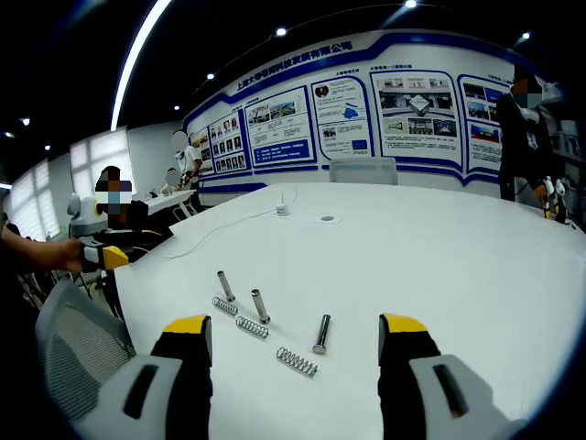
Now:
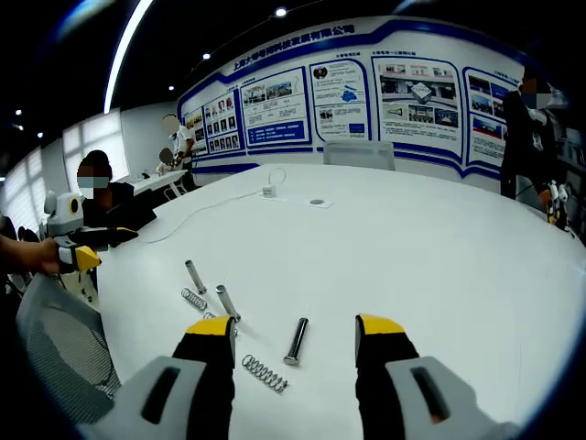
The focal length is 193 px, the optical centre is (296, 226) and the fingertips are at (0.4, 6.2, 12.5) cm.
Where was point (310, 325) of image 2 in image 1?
[333, 321]
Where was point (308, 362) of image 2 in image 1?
[333, 351]
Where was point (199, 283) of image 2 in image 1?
[228, 292]
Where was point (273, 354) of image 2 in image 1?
[302, 345]
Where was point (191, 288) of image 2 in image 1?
[221, 296]
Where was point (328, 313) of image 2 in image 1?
[348, 311]
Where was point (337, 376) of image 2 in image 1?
[359, 362]
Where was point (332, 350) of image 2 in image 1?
[353, 340]
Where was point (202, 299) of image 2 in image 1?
[233, 305]
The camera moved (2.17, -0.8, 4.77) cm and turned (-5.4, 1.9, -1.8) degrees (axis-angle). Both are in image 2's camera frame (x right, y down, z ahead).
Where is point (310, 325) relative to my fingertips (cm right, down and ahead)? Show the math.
In image 1: (333, 321)
Lens distortion: small
With the camera's turn undone = (333, 321) rotated by (5.4, -1.9, 1.8) degrees = (322, 300)
Shift in y = 300 - 325 = -25 px
Pixels from centre = 300 - 226 = 74 px
Depth = (focal length · move down - pixels from centre · move ahead) / shift = (193 · (-0.8) - 74 · 4.77) / (-25) = (-154.4 - 352.98) / (-25) = -507.38 / (-25) = 20.3 cm
Right of the camera ≈ 1.6 cm
Down from the camera ≈ 11.6 cm
Offset = (right, down, depth) - fingertips = (1.6, 11.6, 20.3) - (0.4, 6.2, 12.5) = (1.2, 5.4, 7.8) cm
Is that point where the fingertips would close? no
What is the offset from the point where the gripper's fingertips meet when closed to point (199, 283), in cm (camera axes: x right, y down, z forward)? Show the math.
In image 1: (228, 292)
Lens distortion: too large to triangulate
Depth by eye ≈ 25.6 cm
Right of the camera ≈ -14.7 cm
Down from the camera ≈ 8.7 cm
Offset = (right, down, depth) - fingertips = (-14.7, 8.7, 25.6) - (0.4, 6.2, 12.5) = (-15.1, 2.5, 13.1) cm
Is that point where the fingertips would close? no
